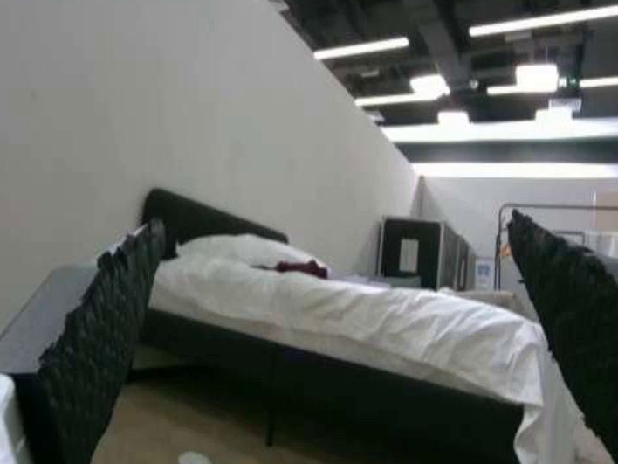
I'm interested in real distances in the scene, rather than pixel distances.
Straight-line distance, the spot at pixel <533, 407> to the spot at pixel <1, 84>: 2.08m.
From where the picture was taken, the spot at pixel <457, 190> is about 5.68m away.
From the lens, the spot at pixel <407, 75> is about 6.95m away.
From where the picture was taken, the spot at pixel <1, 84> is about 1.67m away.
